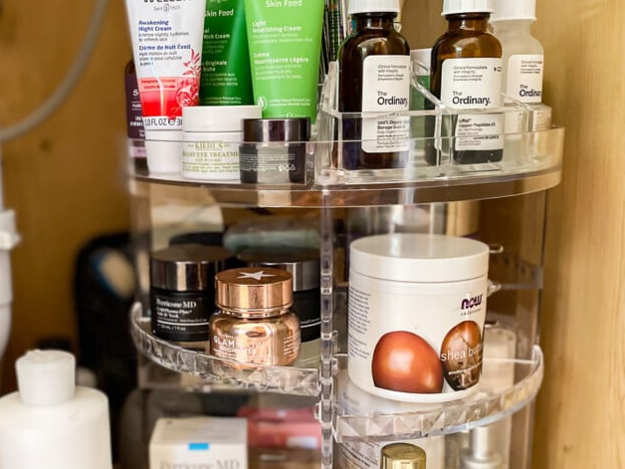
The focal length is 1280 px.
The rotating bathroom organizer near [343, 407] is at a depth of 671 millimetres.
The clear acrylic organizer tray near [418, 153] sits 665 millimetres from the camera.
Measured from the camera, the point at [479, 124] is 664 millimetres away.
The point at [371, 392] is at a depth of 682 millimetres.
From the viewpoint of this photo, the point at [442, 371] is 664 millimetres away.
The camera sees the point at [489, 184] at a depth of 665 millimetres.
